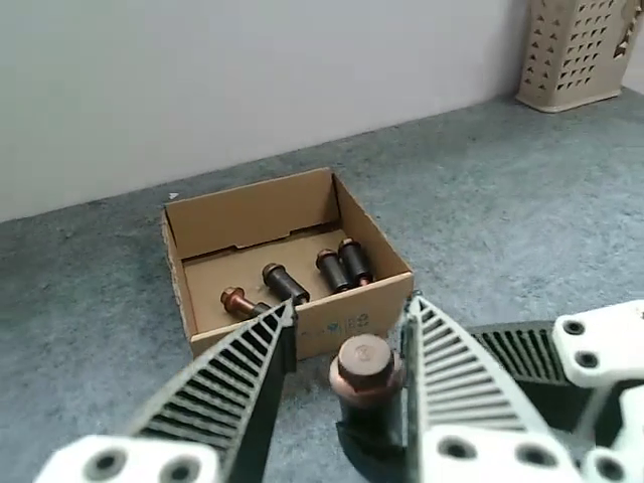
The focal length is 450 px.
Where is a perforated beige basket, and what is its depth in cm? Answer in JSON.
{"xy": [579, 51], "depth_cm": 58.9}
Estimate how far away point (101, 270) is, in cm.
39.7
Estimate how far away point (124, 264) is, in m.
0.402
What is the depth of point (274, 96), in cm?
50.7
